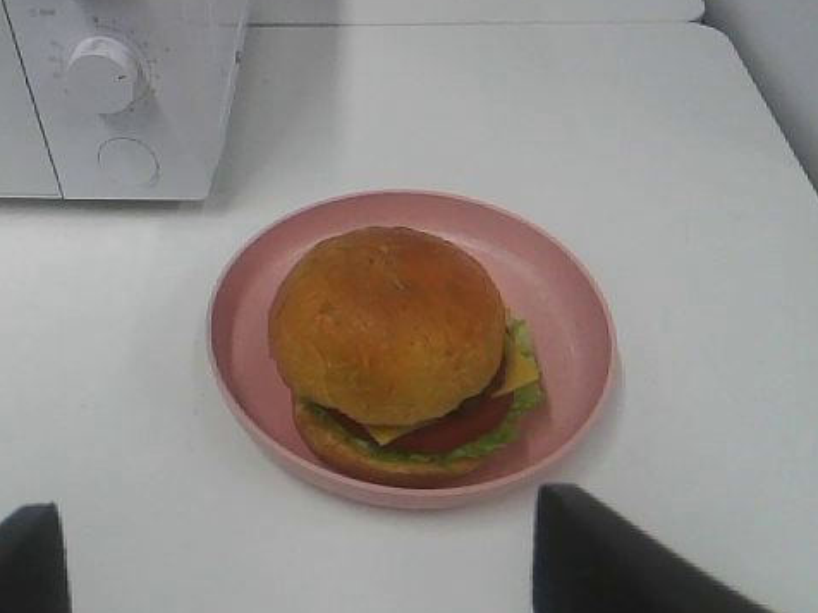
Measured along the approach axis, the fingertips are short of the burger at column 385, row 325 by 227 mm.
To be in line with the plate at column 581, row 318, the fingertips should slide 161 mm to the right.
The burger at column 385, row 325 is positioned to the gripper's right.
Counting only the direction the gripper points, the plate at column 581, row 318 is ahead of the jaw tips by 320 mm.
